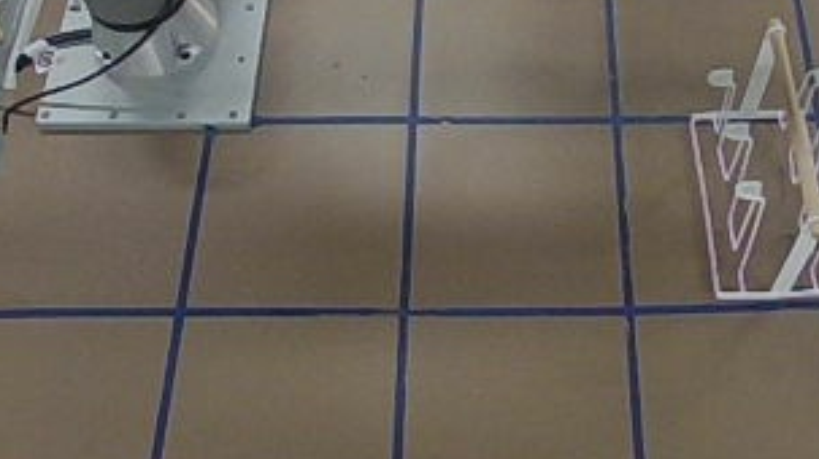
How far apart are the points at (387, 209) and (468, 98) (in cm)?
17.2
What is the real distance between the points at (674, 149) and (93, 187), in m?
0.668
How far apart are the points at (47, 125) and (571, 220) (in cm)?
62.9
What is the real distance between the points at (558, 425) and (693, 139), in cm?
37.5
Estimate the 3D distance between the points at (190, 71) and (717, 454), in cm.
73.9
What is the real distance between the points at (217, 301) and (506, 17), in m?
0.491
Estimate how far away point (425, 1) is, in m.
1.268
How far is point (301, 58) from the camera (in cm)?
122.7
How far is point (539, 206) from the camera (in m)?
1.123
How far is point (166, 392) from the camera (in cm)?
101.9
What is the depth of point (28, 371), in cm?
102.9
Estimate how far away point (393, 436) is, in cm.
99.7
